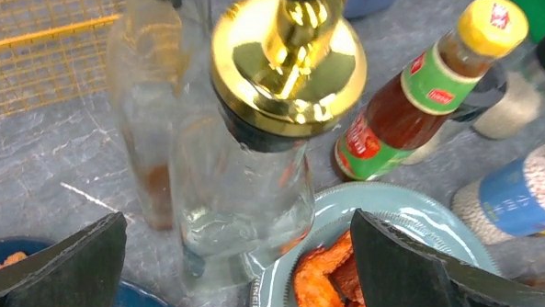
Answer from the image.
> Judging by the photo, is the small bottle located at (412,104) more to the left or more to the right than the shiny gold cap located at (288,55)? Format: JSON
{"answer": "right"}
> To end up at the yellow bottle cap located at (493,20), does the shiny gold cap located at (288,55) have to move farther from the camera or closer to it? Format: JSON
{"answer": "farther"}
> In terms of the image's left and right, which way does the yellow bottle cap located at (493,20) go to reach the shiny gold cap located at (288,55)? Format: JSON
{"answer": "left"}
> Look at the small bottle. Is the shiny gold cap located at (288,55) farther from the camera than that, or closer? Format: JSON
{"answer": "closer"}
